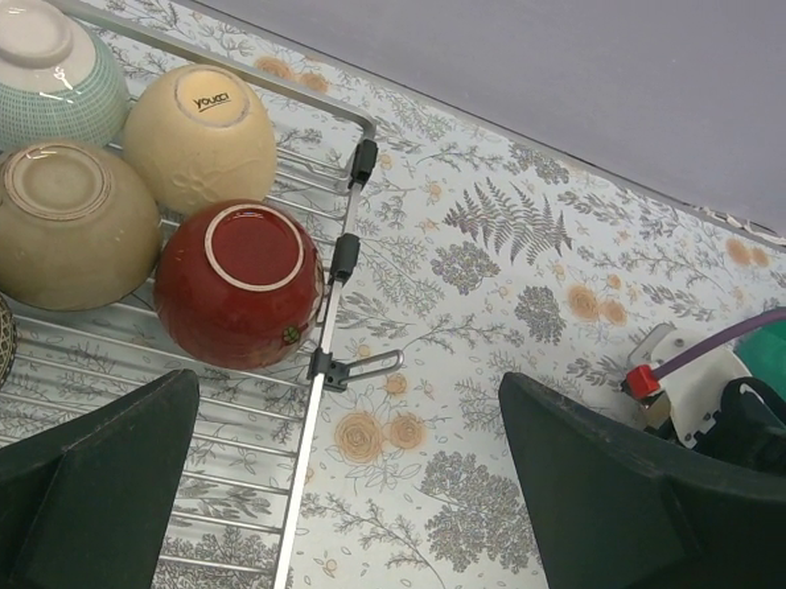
**Question:** Say the red bowl seen at column 238, row 277 is blown leftward. Does it drift toward the middle or the edge of the image?
**Answer:** The edge

**Question:** Nudging the beige bowl seen at column 65, row 221 so it sits further from the image's vertical centre line means moving it which way, left or right?
**Answer:** Left

**Question:** Which side, left or right, should the arm veer to avoid clipping the beige bowl seen at column 65, row 221?
**Answer:** Right

